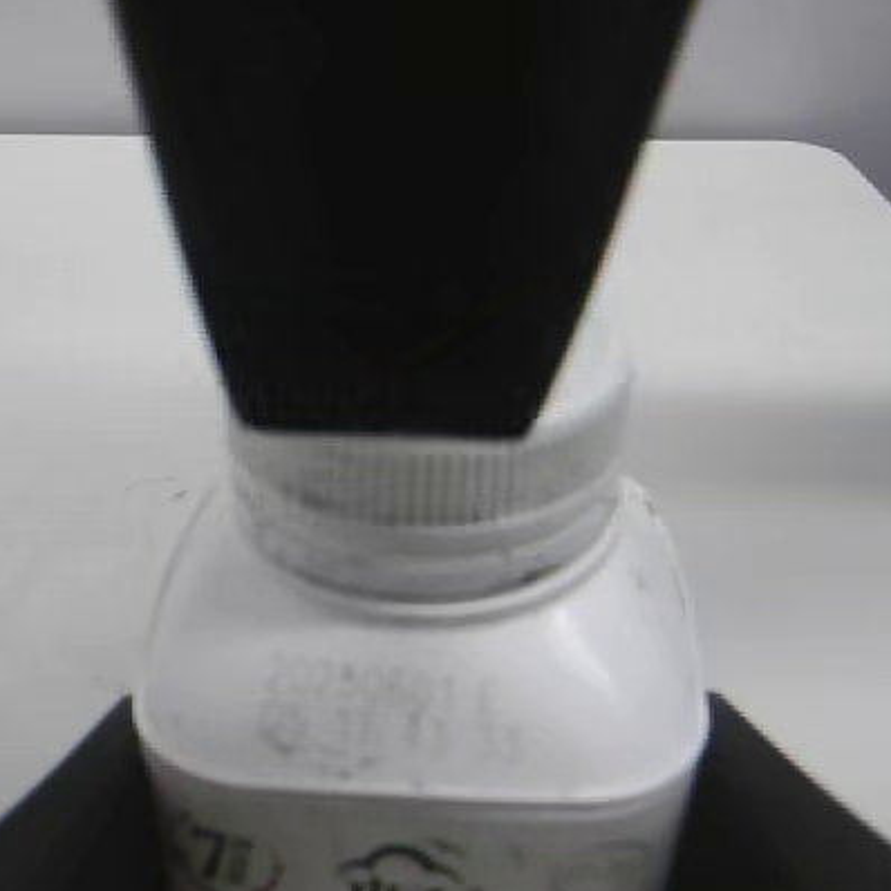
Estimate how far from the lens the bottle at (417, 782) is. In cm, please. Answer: 9.6
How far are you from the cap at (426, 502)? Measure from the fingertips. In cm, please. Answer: 4.1
